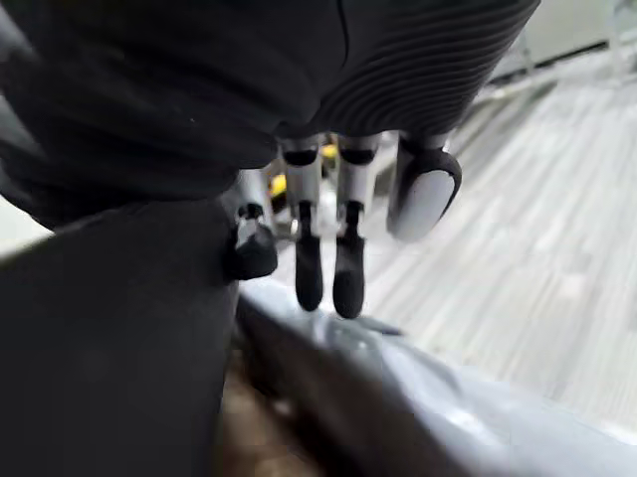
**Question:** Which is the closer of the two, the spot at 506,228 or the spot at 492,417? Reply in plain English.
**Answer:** The spot at 492,417 is the nearer one.

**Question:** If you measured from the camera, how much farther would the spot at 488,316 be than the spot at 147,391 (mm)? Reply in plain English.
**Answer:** Approximately 626 mm.

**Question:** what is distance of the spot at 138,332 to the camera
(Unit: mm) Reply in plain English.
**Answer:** Roughly 65 mm.

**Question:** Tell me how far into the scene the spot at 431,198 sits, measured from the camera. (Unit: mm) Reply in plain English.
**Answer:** Roughly 104 mm.

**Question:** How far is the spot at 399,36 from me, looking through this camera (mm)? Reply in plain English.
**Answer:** The spot at 399,36 sits about 63 mm away.

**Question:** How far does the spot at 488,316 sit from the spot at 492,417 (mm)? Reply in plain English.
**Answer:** Close to 704 mm.

